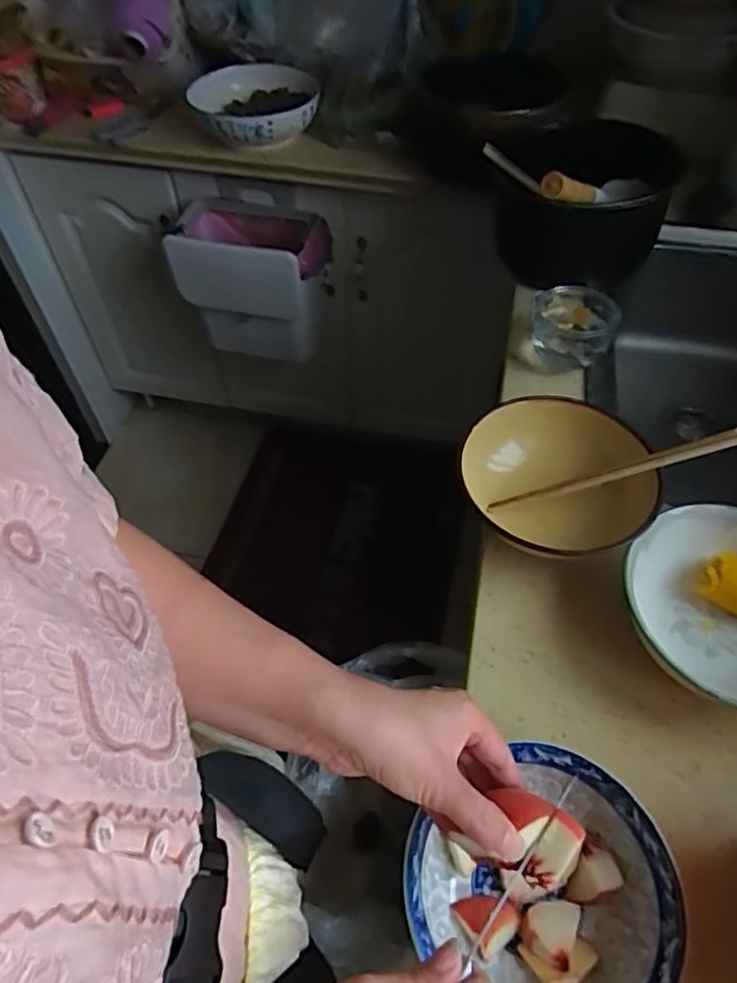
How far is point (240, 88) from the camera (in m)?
1.079
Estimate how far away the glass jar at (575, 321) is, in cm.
75.5
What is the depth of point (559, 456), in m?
0.555
